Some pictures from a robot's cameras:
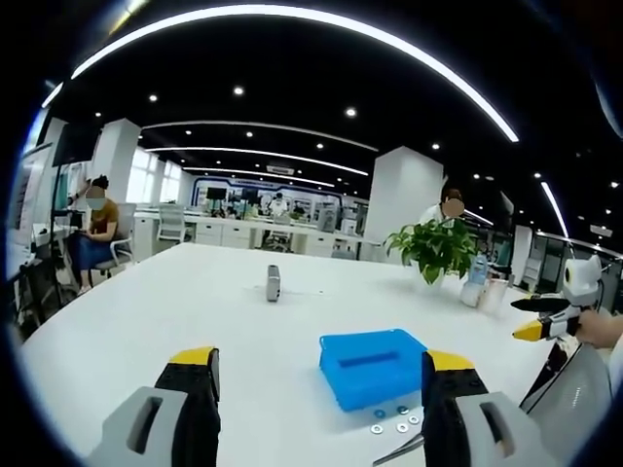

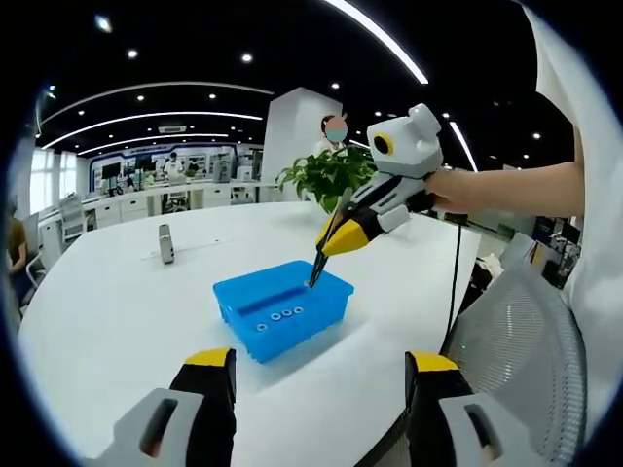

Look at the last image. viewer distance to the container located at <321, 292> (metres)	0.3
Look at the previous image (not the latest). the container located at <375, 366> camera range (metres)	0.3
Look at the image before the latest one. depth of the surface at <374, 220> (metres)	3.4
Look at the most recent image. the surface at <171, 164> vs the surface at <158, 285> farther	surface at <171, 164>
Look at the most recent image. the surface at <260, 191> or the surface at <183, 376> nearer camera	surface at <183, 376>
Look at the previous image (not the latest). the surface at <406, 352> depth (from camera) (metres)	0.3
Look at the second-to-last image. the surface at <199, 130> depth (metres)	3.1
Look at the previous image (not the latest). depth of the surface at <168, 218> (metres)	2.1
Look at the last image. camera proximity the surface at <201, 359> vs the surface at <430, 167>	surface at <201, 359>
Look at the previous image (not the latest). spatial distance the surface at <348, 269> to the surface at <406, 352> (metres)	0.7
